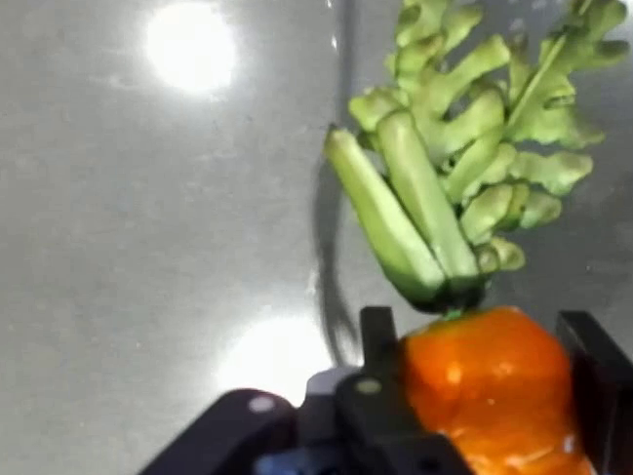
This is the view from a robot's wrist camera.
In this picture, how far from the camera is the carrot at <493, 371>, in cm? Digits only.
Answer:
14.0
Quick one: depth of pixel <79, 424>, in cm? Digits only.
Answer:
32.7
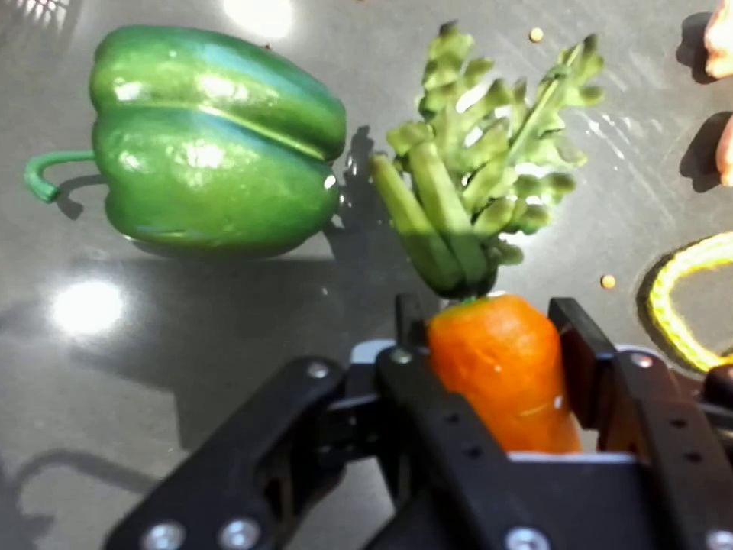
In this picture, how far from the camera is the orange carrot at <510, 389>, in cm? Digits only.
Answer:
13.6
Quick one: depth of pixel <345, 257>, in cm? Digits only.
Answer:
24.9
